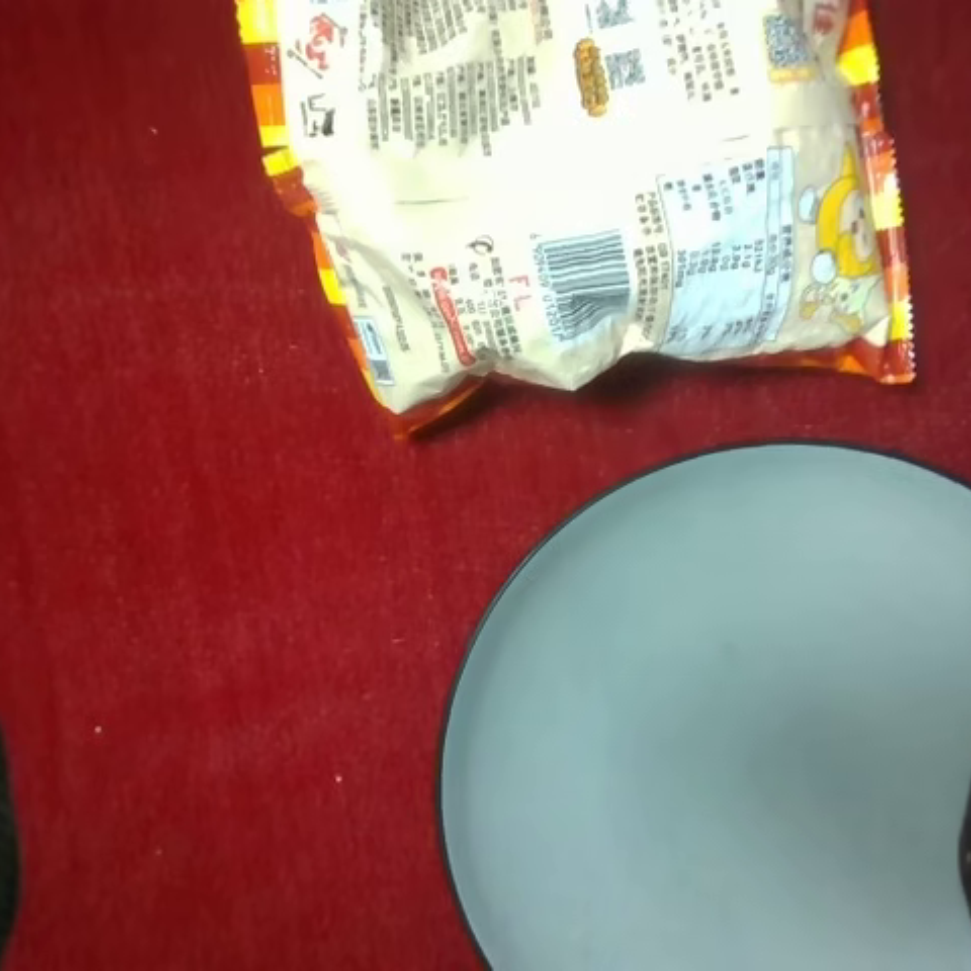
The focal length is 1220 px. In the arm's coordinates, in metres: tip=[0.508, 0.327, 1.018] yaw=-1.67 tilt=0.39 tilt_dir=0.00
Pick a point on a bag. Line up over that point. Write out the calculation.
Bag: pixel (603, 183)
Spot straight below the gripper: (490, 570)
Gap right in the picture: about 0.033 m
Gap up in the picture: about 0.115 m
Picture right, in the arm's axes = (cos(yaw), sin(yaw)) = (cos(-1.67), sin(-1.67)) = (-0.099, -0.995)
Picture up, in the arm's axes = (-sin(yaw), cos(yaw)) = (0.995, -0.099)
Move = gap right * picture right + gap up * picture up = 0.033 * (-0.099, -0.995) + 0.115 * (0.995, -0.099) = (0.111, -0.044) m
Goal = tip + move = (0.508, 0.327) + (0.111, -0.044) = (0.619, 0.283) m
Length of the move = sqrt(0.111^2 + (-0.044)^2) = 0.119 m
Lined up to begin with (within 0.02 m)? 0.119 >= 0.02, so no
